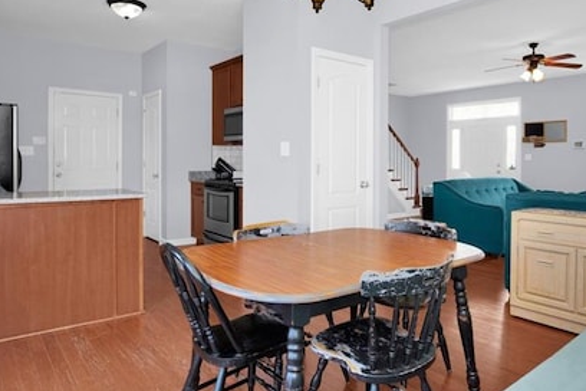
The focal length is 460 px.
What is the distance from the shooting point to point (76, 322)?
3.37 metres

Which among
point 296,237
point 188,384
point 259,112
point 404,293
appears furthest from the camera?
point 259,112

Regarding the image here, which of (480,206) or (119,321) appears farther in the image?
(480,206)

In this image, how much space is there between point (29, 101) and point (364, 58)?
4.31 metres

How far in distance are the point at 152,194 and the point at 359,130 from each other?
346 centimetres

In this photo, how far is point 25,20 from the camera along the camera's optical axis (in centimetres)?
511

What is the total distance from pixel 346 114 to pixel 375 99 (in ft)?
1.17

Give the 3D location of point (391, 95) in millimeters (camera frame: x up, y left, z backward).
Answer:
(2313, -2285, -10260)

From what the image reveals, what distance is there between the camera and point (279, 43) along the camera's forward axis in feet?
12.4

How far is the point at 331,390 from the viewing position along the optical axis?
239 cm

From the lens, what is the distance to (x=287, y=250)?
2206mm

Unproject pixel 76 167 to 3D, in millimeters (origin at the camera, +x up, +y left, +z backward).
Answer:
(387, 2799, -6205)

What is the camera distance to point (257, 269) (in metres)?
1.87

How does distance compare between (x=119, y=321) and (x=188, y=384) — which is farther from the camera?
(x=119, y=321)

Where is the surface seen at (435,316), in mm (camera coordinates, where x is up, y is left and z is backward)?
(-451, -540, -1719)

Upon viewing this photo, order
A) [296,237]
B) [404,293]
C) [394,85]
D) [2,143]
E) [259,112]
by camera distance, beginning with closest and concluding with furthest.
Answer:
[404,293] < [296,237] < [259,112] < [2,143] < [394,85]

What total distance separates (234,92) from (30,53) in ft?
8.40

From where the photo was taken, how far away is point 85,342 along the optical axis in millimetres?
3087

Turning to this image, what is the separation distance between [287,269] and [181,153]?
4540 mm

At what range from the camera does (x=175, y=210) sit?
6.13 m

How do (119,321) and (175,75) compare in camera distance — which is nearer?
(119,321)

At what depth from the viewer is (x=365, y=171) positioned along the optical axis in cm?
402

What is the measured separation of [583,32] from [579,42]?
482 mm
